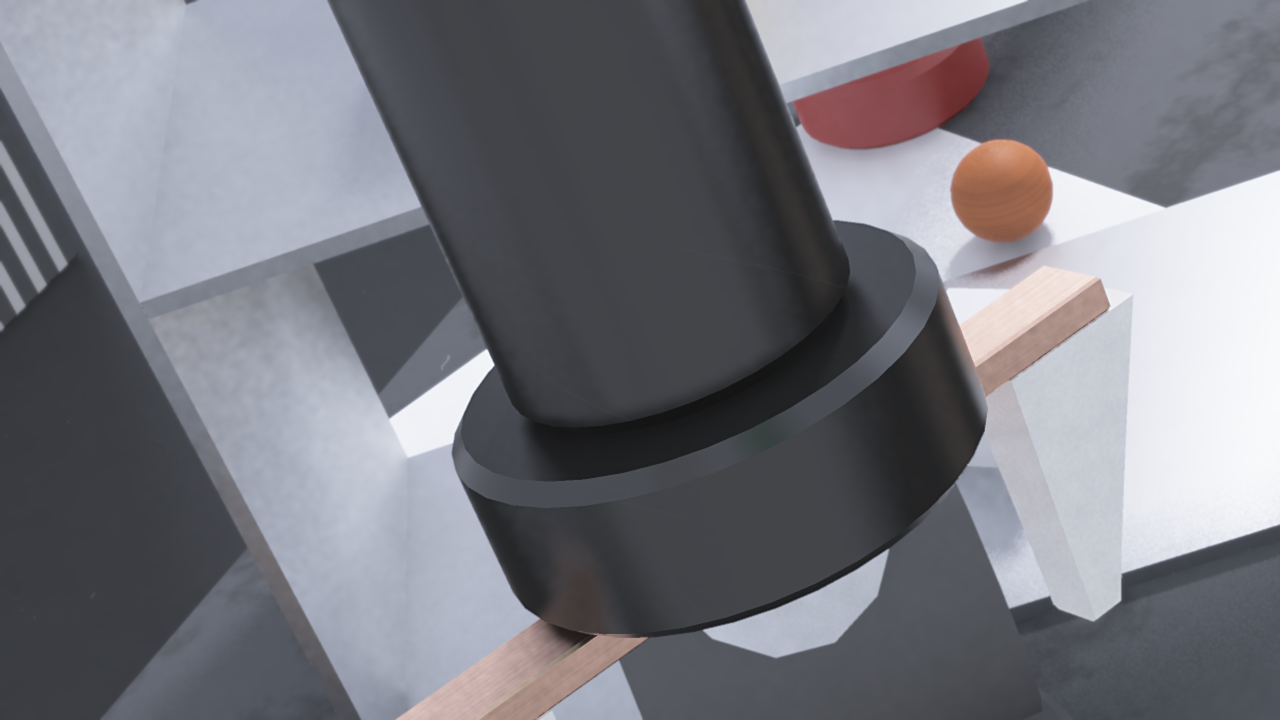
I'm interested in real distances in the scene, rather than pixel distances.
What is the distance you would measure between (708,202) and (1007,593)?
695mm

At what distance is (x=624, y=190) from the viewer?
1.285 feet

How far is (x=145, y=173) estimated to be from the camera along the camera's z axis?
103.1 cm

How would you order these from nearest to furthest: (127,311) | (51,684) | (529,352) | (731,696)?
(529,352), (731,696), (127,311), (51,684)

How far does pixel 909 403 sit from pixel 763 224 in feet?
0.103

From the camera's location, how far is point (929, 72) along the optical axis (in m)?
1.342

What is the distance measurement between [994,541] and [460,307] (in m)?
0.362

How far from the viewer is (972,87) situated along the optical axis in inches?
53.59

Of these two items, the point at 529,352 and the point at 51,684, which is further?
the point at 51,684

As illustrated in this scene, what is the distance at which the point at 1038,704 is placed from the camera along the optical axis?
0.906 meters

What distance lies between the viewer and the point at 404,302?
2.996 metres

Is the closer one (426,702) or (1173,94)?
(426,702)

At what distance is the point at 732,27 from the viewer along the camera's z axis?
15.69 inches

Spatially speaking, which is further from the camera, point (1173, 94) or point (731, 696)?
point (1173, 94)

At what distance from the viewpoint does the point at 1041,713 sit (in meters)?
0.975

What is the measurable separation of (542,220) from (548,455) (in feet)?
0.122

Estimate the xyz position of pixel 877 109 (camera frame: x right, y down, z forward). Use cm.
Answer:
(10.6, -11.2, 134.7)

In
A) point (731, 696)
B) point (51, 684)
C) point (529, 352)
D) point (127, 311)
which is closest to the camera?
point (529, 352)

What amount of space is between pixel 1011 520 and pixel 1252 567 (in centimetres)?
9.5

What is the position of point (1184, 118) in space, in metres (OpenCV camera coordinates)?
(0.234, -0.104, 1.297)

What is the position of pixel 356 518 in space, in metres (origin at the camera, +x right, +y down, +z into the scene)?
(-0.109, 0.061, 1.161)

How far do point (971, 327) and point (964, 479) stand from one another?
680 mm

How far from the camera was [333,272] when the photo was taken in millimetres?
3095
